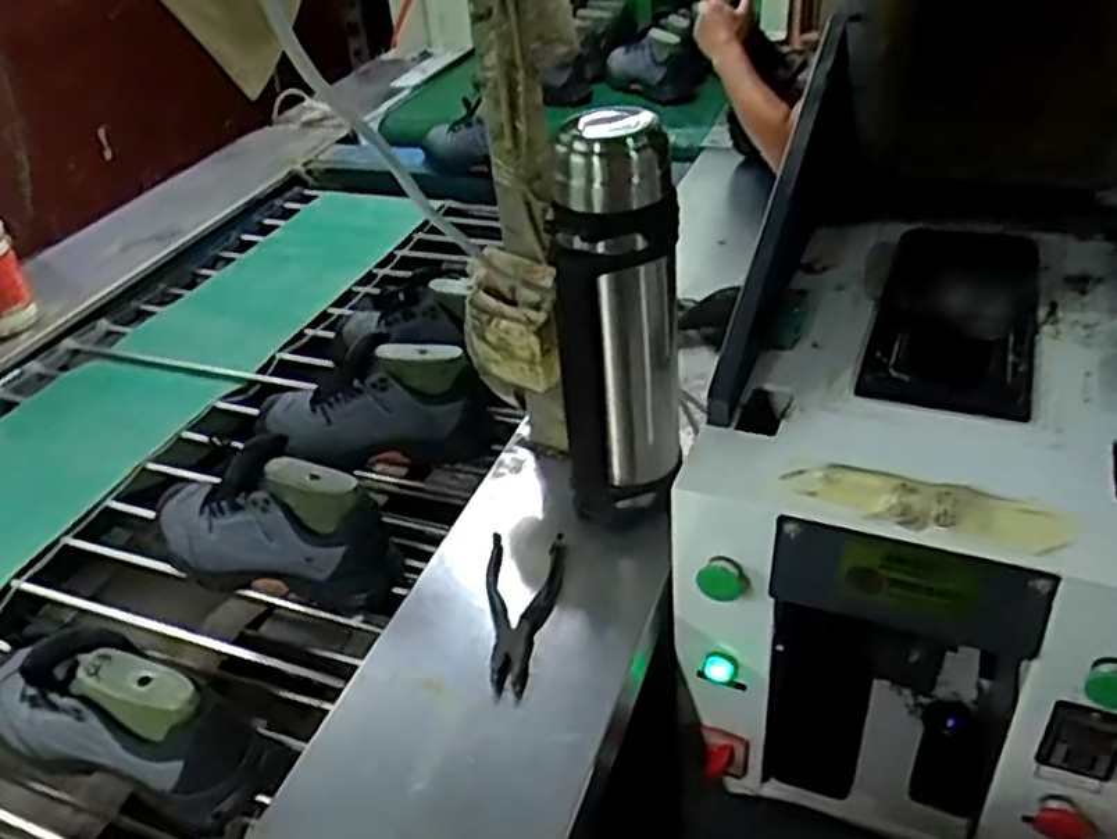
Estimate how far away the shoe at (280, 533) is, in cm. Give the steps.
Edges: (157, 510), (400, 555)
Physical size across the line of sight ≈ 25.9 cm
Size in the image = √((400 - 157)² + (555 - 510)²) = 247 px
Focal length ≈ 910 px
Distance = focal length × physical size / size in the image = 910 × 25.9 / 247 = 95.4 cm
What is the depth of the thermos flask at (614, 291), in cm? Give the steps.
Edges: (612, 106), (617, 527)
Physical size across the line of sight ≈ 39.8 cm
Size in the image = √((617 - 612)² + (527 - 106)²) = 421 px
Distance = focal length × physical size / size in the image = 910 × 39.8 / 421 = 86.0 cm
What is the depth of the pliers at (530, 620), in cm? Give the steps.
Edges: (501, 535), (490, 681)
Physical size across the line of sight ≈ 13.8 cm
Size in the image = √((501 - 490)² + (681 - 535)²) = 146 px
Distance = focal length × physical size / size in the image = 910 × 13.8 / 146 = 86.0 cm
